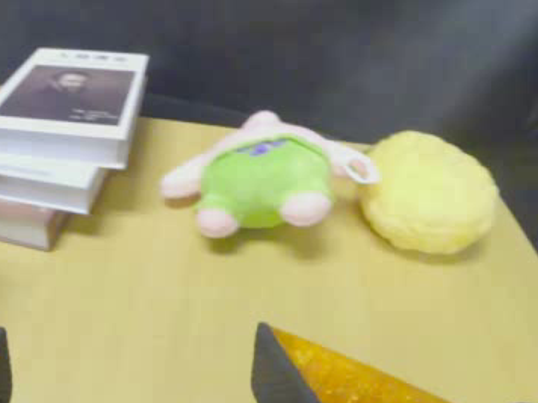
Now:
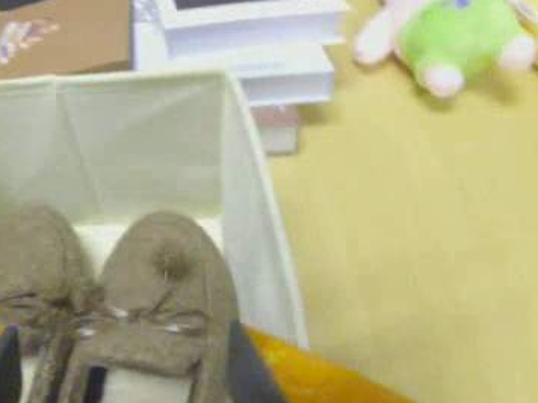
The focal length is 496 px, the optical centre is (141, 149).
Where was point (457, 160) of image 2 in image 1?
[197, 293]
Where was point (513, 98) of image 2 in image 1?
[317, 255]
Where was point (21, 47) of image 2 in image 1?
out of view
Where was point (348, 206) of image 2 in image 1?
[53, 300]
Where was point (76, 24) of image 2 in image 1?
out of view
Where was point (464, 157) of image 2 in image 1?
[208, 292]
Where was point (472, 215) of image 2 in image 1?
[173, 343]
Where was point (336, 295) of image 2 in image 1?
out of view
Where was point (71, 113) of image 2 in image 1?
out of view
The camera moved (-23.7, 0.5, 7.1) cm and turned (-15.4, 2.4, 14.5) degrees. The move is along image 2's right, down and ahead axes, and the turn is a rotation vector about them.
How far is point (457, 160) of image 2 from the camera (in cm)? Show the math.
In image 1: (197, 293)
Lens distortion: too large to triangulate
Estimated depth: about 39.3 cm
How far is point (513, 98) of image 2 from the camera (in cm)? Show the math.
In image 1: (317, 255)
Lens distortion: too large to triangulate
Estimated depth: about 43.5 cm
